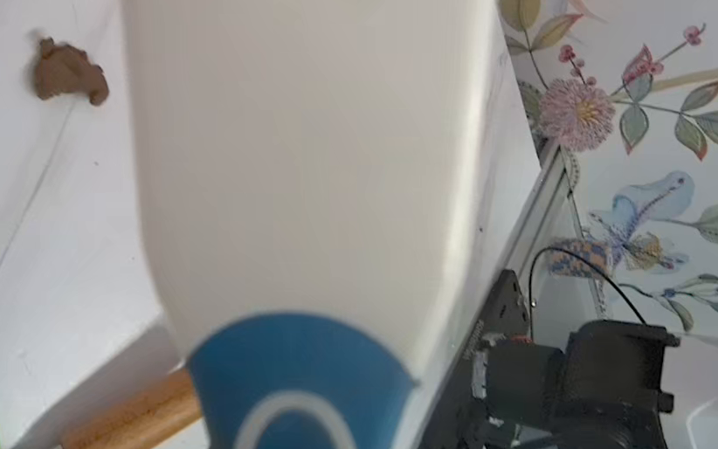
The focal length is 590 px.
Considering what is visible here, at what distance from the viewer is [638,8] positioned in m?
0.613

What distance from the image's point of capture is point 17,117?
0.220 meters

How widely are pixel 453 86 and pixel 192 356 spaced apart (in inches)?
1.41

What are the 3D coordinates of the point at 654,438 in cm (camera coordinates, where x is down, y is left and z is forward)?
(13.0, -19.5, 44.3)

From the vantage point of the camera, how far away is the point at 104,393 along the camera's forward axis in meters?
0.258

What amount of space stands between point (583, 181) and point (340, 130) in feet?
2.500

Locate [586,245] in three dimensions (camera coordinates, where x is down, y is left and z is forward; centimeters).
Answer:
(1.9, -28.4, 79.8)

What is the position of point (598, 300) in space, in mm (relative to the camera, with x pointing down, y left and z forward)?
(86, -307, 831)

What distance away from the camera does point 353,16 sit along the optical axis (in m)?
0.050

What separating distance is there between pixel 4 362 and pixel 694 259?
0.751 meters

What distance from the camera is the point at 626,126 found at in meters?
0.695

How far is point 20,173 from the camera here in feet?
0.730

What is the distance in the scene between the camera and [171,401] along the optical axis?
25.4cm

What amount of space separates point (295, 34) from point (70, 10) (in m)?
0.231

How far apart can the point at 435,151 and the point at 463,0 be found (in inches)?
0.51

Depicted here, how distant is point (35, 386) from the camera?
0.762 ft

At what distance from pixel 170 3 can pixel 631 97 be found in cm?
70.8

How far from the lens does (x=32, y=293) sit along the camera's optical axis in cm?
22.9
